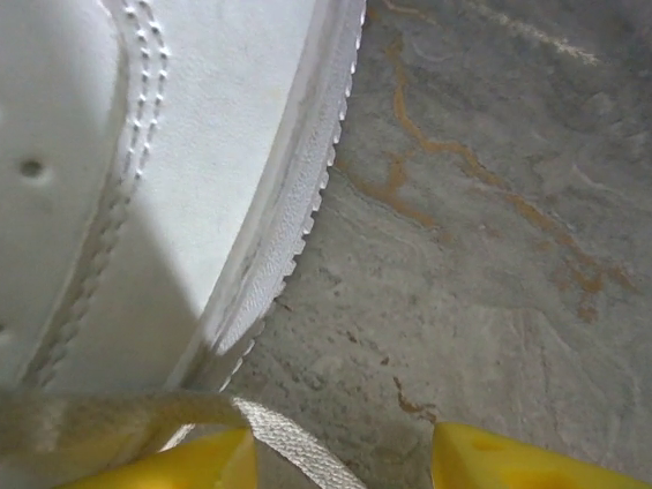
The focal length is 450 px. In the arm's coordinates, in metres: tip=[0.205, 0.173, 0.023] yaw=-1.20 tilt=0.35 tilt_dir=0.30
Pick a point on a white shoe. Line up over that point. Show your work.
White shoe: at (151, 137)
Where the gripper would land: (343, 426)
Gap right in the image: about -0.032 m
Gap up in the image: about 0.061 m
Image right, in the arm's axes = (cos(yaw), sin(yaw)) = (cos(-1.20), sin(-1.20)) = (0.362, -0.932)
Image up, in the arm's axes = (-sin(yaw), cos(yaw)) = (0.932, 0.362)
Move = gap right * image right + gap up * image up = -0.032 * (0.362, -0.932) + 0.061 * (0.932, 0.362) = (0.045, 0.052) m
Goal = tip + move = (0.205, 0.173) + (0.045, 0.052) = (0.250, 0.225) m
Length of the move = sqrt(0.045^2 + 0.052^2) = 0.069 m
Lined up to begin with (within 0.02 m)? 0.069 >= 0.02, so no
